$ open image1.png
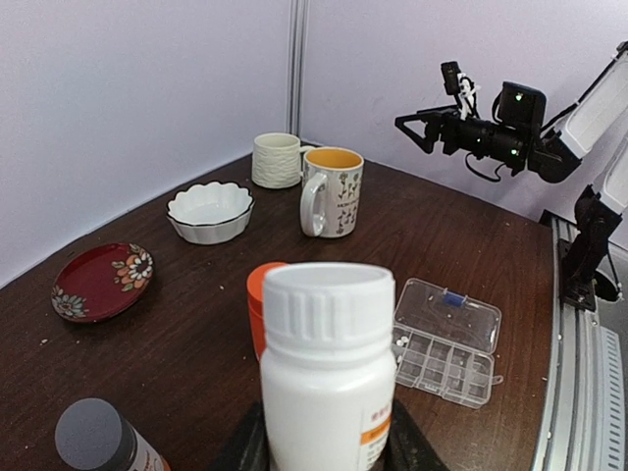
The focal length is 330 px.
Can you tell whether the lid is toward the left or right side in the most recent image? right
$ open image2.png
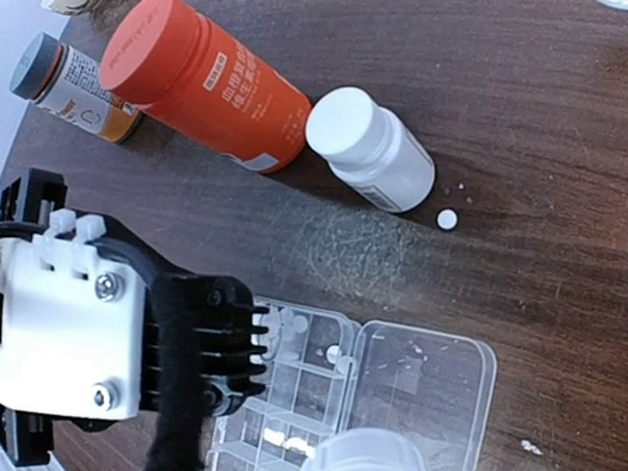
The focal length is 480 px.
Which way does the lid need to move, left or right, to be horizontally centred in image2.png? right
